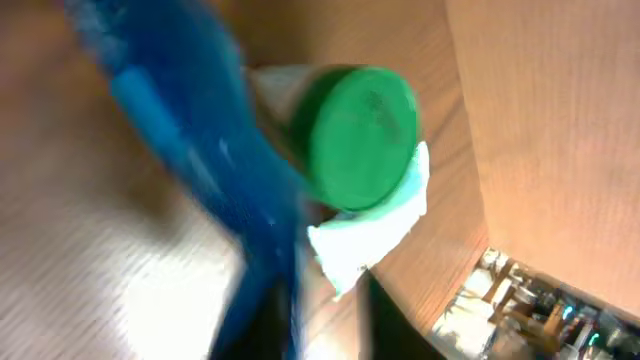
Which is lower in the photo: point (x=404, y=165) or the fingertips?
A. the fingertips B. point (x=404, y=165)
A.
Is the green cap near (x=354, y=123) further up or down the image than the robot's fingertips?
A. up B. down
A.
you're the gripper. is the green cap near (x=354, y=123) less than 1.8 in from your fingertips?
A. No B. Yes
A.
